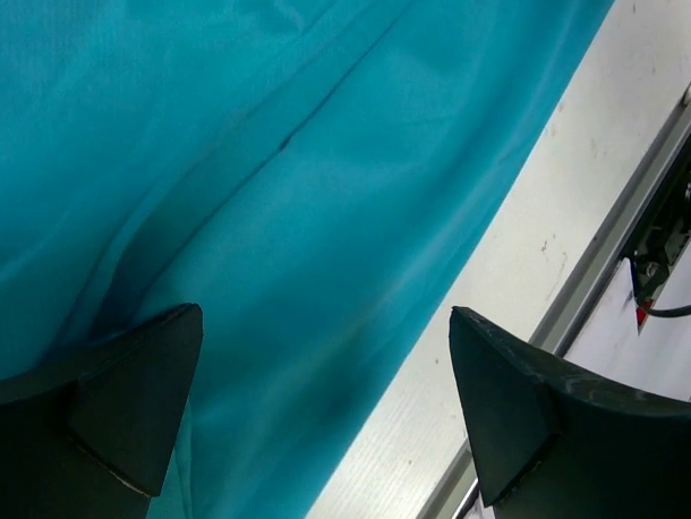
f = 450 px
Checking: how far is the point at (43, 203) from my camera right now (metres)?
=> Estimated at 0.124 m.
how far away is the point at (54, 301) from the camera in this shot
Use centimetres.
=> Roughly 12.9 cm.
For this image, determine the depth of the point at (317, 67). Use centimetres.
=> That's 16.9 cm.
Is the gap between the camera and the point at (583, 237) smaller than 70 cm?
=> Yes.
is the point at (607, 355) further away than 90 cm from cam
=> No.
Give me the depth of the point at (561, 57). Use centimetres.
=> Looks like 25.3 cm.
